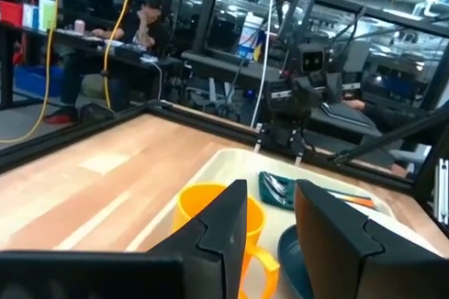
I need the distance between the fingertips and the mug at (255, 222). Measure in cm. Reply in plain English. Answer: The gap from the gripper tips to the mug at (255, 222) is around 19.2 cm.
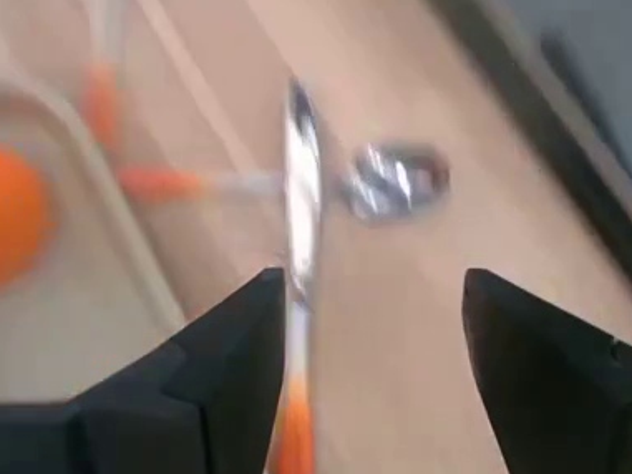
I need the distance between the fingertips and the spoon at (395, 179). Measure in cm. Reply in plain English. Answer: The gap from the gripper tips to the spoon at (395, 179) is around 22.1 cm.
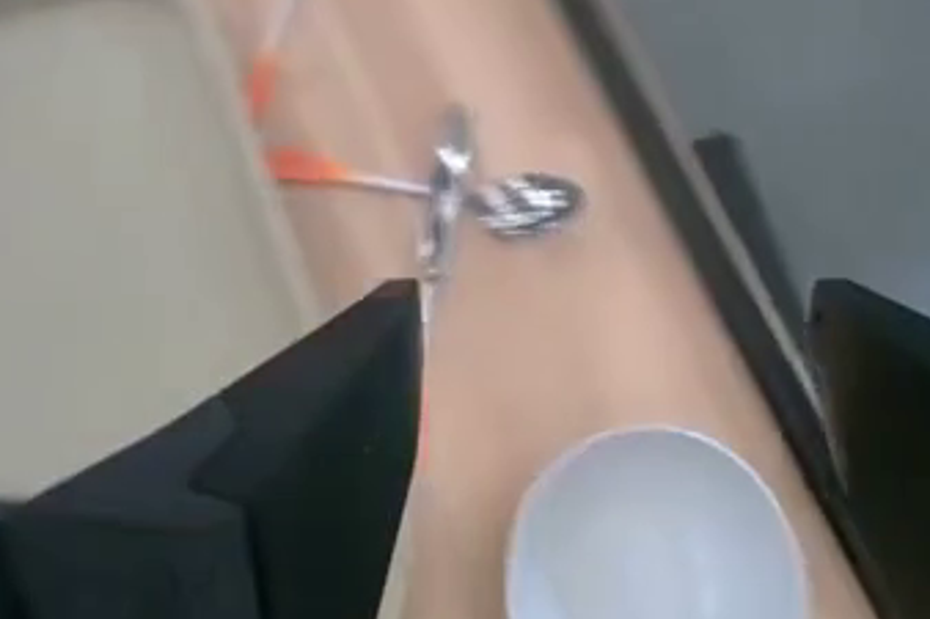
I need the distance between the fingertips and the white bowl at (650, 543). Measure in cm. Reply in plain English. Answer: The gap from the gripper tips to the white bowl at (650, 543) is around 42.8 cm.
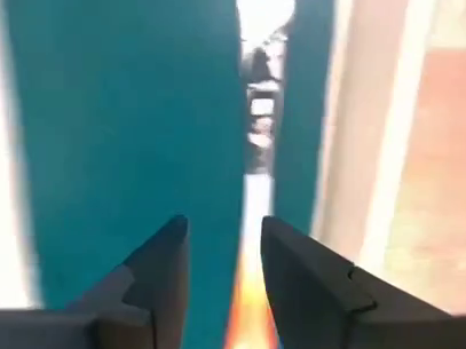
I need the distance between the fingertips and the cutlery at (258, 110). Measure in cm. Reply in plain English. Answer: The gap from the gripper tips to the cutlery at (258, 110) is around 6.1 cm.
